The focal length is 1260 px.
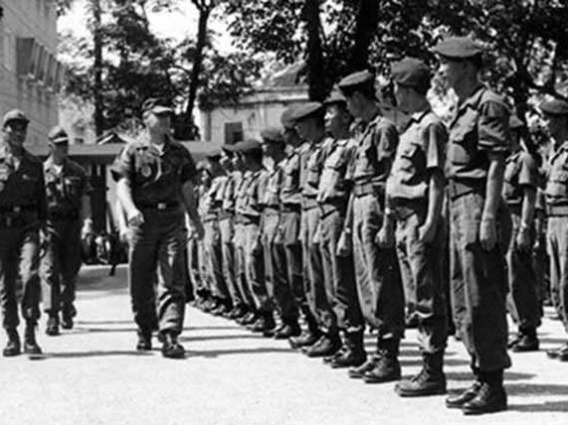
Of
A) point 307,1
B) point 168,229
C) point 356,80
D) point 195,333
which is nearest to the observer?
point 356,80

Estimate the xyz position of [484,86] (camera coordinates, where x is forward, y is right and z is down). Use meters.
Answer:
(7.77, 1.24, -0.78)

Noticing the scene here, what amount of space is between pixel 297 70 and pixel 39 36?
67.4 ft

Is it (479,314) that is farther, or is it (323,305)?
(323,305)

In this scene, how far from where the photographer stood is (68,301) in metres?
14.0

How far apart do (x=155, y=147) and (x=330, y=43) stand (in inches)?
679

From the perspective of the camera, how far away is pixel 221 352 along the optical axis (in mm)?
11365

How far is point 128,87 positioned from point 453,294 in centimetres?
3659

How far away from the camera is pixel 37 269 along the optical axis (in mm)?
11085

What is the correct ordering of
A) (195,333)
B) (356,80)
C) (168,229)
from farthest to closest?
(195,333), (168,229), (356,80)

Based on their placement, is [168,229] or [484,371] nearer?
[484,371]

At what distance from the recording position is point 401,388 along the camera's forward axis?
8.19m

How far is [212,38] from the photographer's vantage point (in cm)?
4234

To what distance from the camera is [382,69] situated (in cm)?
2816

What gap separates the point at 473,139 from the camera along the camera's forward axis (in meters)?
7.61

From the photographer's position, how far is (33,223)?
11.2 meters

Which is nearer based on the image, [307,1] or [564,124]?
[564,124]

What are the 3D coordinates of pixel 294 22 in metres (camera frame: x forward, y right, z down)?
(28.25, 0.25, -4.28)

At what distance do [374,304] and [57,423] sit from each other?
2.64 metres

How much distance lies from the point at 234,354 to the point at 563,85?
2709 cm

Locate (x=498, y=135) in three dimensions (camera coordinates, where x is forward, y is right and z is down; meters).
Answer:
(7.43, 1.27, -0.46)

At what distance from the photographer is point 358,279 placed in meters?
9.42

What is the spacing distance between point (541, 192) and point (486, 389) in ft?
21.4
